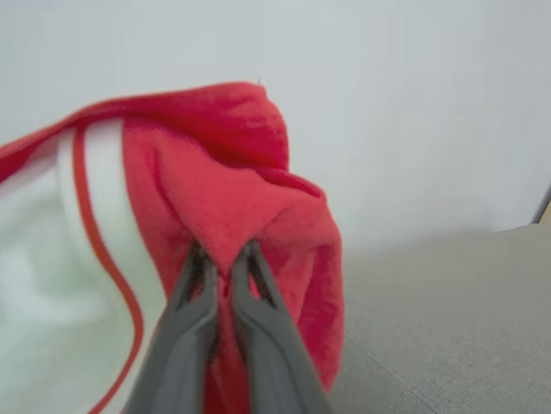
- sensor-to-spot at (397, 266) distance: 0.682 m.
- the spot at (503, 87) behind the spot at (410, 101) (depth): 0.213 m.
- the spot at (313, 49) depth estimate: 0.607 m.
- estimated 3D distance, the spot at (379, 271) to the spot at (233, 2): 0.450 m.
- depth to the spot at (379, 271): 0.662 m.
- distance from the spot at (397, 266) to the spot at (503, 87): 0.616 m.
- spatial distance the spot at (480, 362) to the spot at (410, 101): 0.498 m.
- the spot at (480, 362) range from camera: 0.502 m.
